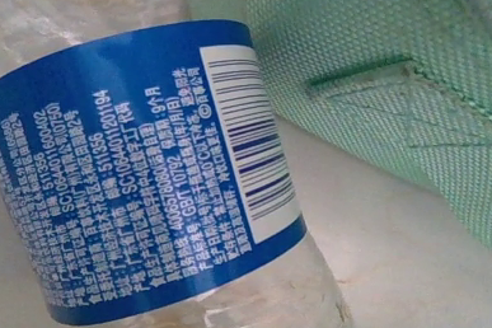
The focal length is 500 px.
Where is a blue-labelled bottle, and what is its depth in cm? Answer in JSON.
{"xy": [95, 54], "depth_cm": 7.2}
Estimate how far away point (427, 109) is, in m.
0.10
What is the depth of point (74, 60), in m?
0.07
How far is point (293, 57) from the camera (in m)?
0.11
